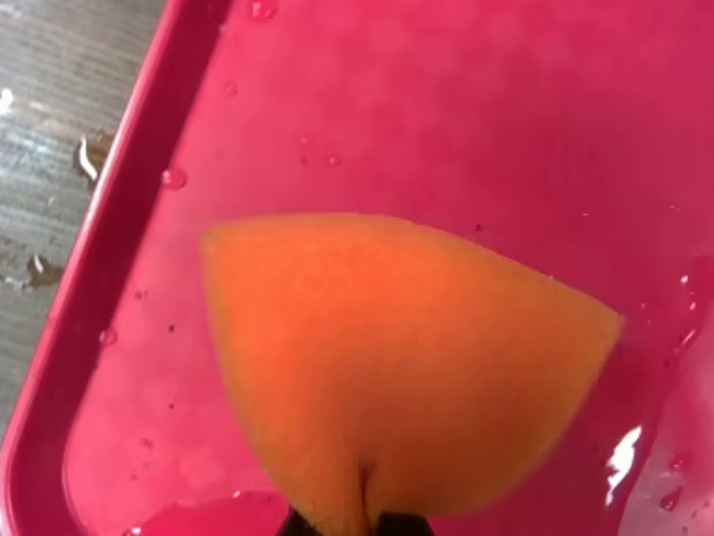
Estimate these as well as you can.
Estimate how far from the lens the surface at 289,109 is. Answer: Roughly 19.6cm from the viewpoint.
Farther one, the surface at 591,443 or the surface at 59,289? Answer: The more distant is the surface at 591,443.
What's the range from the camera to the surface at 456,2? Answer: I'd say 20.4cm.
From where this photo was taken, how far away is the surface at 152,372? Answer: Roughly 18.9cm.
